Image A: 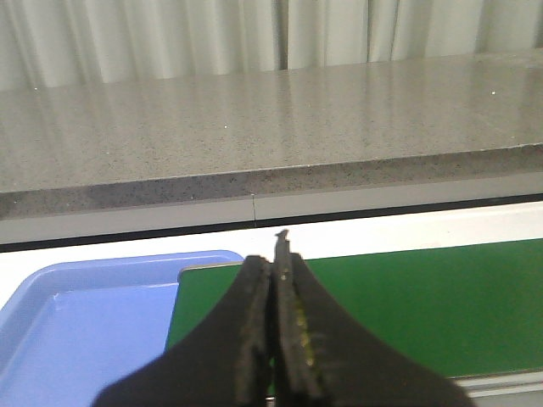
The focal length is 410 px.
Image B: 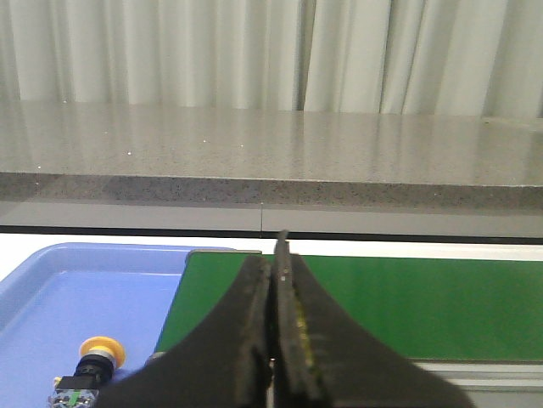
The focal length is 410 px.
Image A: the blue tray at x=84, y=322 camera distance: 457mm
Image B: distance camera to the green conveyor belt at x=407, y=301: 374mm
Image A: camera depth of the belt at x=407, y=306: 362mm
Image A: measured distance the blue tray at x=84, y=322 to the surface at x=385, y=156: 426mm
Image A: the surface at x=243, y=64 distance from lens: 1145mm
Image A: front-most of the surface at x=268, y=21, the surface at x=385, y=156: The surface at x=385, y=156
